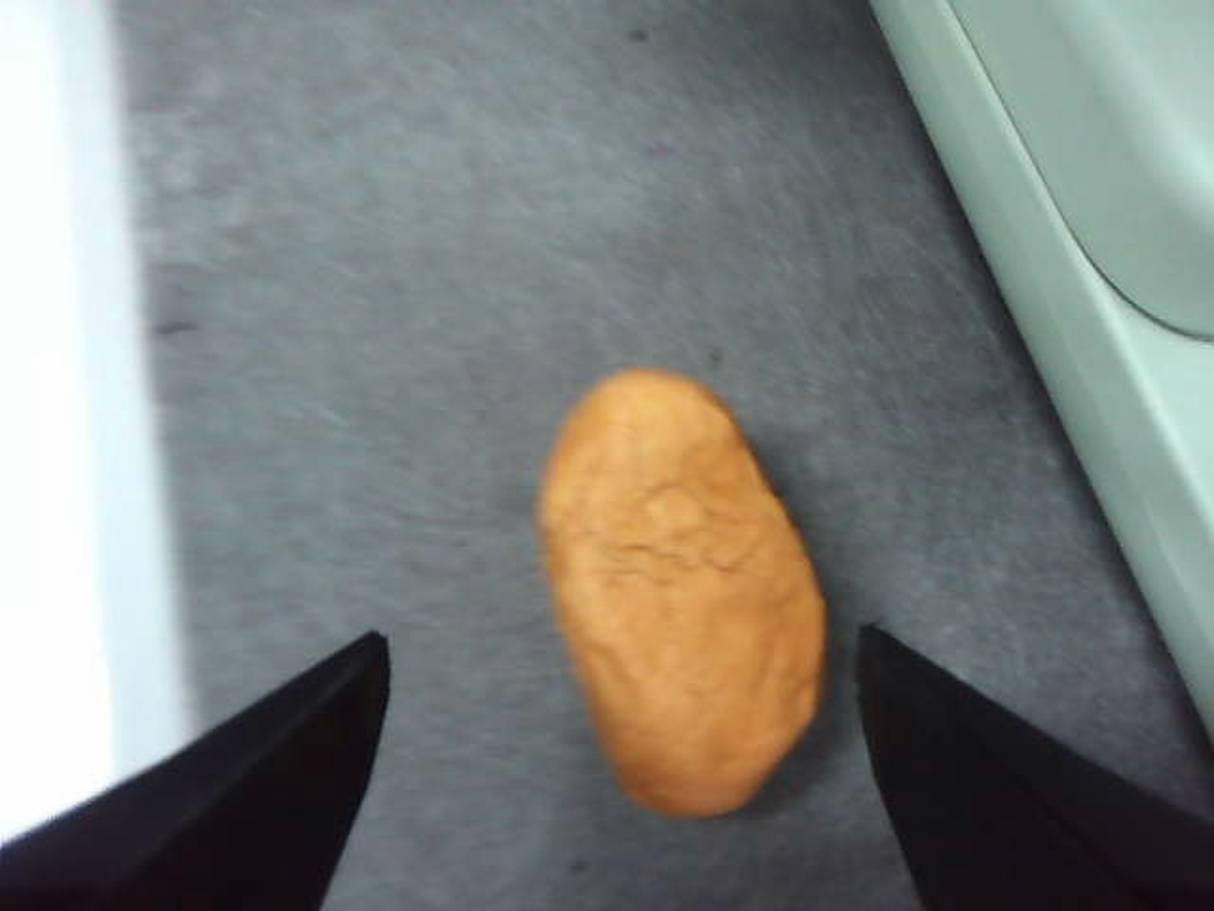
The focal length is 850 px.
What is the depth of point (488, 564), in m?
0.21
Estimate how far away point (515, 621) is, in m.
0.20
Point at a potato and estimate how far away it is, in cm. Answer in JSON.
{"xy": [683, 585], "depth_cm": 16.0}
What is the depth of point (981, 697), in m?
0.10
